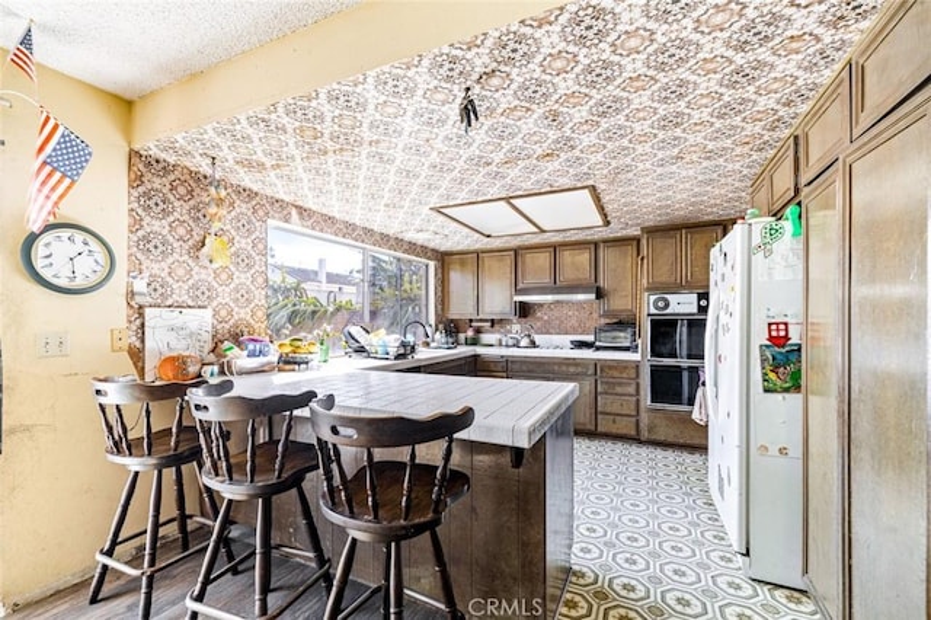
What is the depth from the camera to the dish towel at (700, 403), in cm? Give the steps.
Edges: (700, 385), (702, 426)
True size across the view: about 30.2 cm
Size in the image = sqrt((702 - 700)^2 + (426 - 385)^2) = 41 px
Focal length: about 390 px
Distance from the camera = focal length * true size / size in the image = 390 * 30.2 / 41 = 287.3 cm
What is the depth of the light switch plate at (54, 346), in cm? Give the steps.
Edges: (36, 344), (69, 344)
True size across the view: about 15.1 cm
Size in the image = 69 - 36 = 33 px
Distance from the camera = focal length * true size / size in the image = 390 * 15.1 / 33 = 178.5 cm
